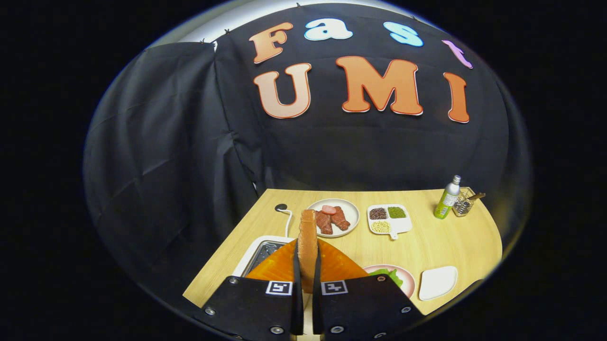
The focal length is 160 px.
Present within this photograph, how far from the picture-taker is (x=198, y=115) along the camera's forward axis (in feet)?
1.899

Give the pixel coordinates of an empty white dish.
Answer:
(438,282)

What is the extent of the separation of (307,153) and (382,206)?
1.540 feet

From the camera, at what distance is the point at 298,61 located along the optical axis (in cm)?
51.4

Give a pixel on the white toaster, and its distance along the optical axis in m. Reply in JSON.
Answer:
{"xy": [260, 255], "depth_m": 0.258}

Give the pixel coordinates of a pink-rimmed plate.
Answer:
(408,279)

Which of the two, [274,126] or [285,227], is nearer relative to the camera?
[285,227]

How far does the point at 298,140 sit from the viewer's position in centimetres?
76.9

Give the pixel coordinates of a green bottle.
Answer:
(446, 198)

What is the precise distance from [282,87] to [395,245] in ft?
2.824

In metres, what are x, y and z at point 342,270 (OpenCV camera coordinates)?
(0.024, 0.072, 0.084)

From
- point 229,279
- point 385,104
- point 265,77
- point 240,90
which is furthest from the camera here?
point 240,90

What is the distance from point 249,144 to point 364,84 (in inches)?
28.27

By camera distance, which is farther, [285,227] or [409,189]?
[409,189]

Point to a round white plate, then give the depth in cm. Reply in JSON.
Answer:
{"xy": [351, 210], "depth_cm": 55.1}

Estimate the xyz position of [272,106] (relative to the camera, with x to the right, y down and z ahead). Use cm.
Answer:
(-17.4, -40.6, 69.7)

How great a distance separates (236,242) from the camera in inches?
18.30

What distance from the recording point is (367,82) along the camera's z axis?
490 millimetres

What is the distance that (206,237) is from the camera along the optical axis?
2.238 ft

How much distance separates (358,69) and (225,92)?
0.699 m

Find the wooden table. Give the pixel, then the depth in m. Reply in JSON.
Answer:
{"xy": [427, 246], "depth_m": 0.328}

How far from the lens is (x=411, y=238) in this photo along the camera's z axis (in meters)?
0.381

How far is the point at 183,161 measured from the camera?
556 mm
